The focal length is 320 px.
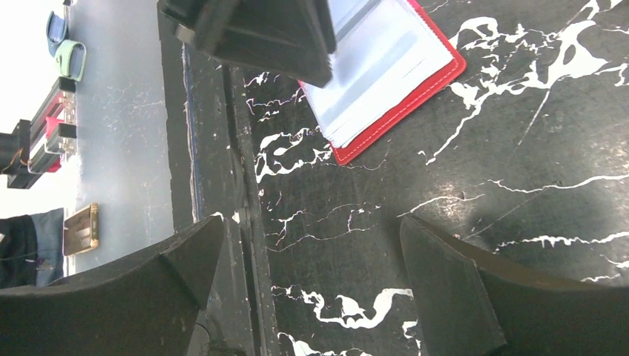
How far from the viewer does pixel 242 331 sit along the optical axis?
0.992 feet

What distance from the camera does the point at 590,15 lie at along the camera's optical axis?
0.15 meters

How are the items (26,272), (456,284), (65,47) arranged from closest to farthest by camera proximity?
(456,284), (65,47), (26,272)

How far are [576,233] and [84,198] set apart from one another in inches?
28.36

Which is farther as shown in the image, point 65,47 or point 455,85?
point 65,47

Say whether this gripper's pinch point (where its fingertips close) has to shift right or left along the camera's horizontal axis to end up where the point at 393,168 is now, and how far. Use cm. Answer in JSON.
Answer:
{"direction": "right", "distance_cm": 5.4}

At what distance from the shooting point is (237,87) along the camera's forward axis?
0.33 meters

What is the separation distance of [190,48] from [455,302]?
0.41m

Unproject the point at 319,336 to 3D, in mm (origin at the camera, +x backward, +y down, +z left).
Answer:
(-244, 118, -3)

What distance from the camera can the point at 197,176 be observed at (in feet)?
1.20

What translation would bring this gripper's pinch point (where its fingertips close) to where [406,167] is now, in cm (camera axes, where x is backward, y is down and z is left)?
(-6.0, -2.8, -6.1)

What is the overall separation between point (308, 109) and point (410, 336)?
7.16 inches

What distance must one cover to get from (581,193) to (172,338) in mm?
185

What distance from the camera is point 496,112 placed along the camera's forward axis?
0.18m

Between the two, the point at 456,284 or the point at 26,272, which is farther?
the point at 26,272

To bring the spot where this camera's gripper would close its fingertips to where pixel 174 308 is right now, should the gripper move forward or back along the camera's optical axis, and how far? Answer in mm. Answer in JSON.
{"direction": "back", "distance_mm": 51}

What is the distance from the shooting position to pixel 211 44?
0.17 meters

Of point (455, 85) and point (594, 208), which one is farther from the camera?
point (455, 85)

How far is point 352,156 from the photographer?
0.747 feet

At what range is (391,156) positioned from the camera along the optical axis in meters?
0.22

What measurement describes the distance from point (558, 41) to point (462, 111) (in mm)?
55

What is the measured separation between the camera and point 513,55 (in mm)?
174

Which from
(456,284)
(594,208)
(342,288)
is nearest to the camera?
(456,284)

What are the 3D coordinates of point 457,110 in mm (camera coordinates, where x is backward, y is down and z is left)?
(-191, -42, -85)

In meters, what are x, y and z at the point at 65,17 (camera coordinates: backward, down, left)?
(-0.732, -0.377, 0.574)

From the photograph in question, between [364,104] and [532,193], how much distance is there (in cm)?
11.1

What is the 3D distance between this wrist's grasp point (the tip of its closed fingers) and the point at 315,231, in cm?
10.5
